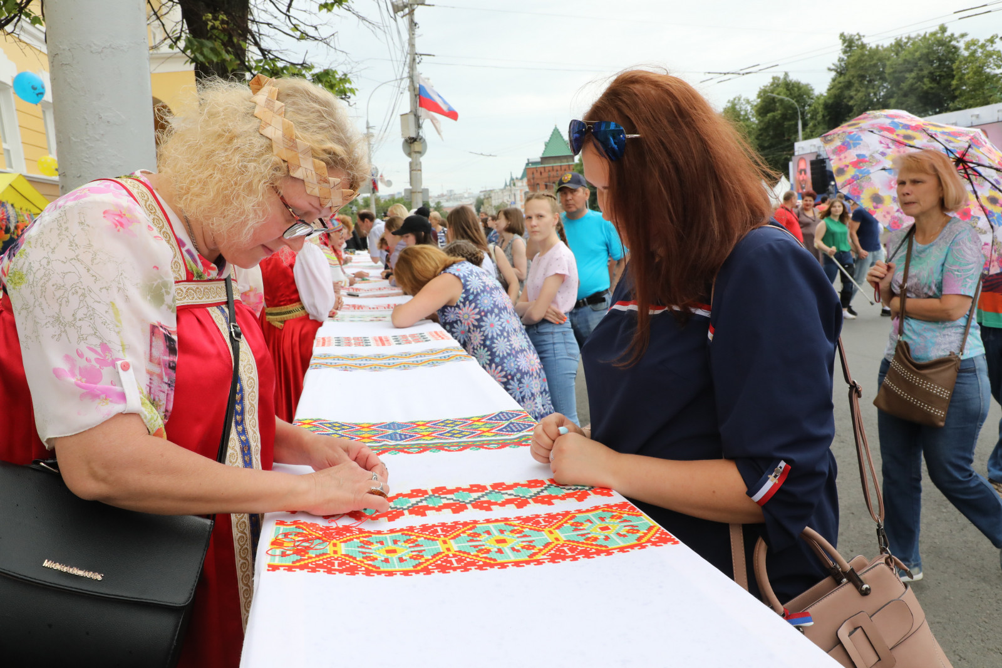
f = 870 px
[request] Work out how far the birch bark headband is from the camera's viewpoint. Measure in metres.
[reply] Roughly 1.37 m
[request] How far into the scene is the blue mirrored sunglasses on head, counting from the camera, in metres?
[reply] Roughly 1.37 m
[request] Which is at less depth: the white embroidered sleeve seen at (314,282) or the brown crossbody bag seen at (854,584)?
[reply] The brown crossbody bag
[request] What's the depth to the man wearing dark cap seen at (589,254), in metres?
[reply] Roughly 4.14 m
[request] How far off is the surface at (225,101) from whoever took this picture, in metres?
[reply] Roughly 1.38 m
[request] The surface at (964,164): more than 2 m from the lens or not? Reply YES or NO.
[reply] YES
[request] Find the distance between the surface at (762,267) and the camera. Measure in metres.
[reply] Roughly 1.26 m
